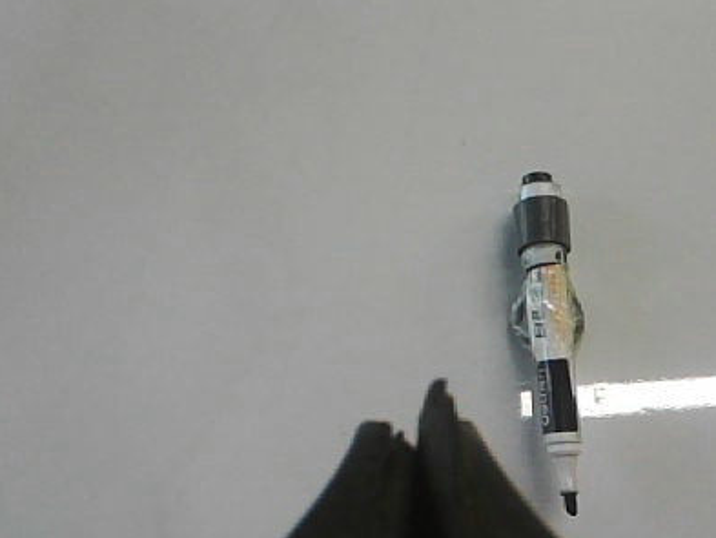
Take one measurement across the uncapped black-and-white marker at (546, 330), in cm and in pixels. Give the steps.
Real span: about 11.6 cm
Opposite edges: (546, 172), (546, 453)
Span in pixels = 453 - 172 = 281 px
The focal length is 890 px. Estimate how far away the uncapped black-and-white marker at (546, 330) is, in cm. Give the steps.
Distance = focal length * real span / span in pixels = 890 * 11.6 / 281 = 36.7 cm
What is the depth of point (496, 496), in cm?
9.9
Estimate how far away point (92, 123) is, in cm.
41.0
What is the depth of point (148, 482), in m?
0.38
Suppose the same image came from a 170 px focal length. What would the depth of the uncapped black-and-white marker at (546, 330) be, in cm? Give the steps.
Distance = focal length * real span / span in pixels = 170 * 11.6 / 281 = 7.0 cm
